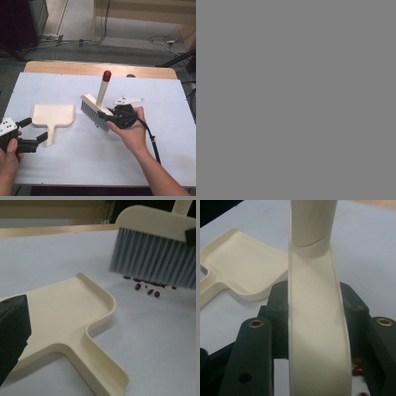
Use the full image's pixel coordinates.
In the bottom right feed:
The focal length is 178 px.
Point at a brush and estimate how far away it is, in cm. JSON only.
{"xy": [316, 335], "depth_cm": 7.5}
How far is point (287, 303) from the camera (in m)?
0.085
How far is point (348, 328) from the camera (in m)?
0.080
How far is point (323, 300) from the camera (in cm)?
8.3
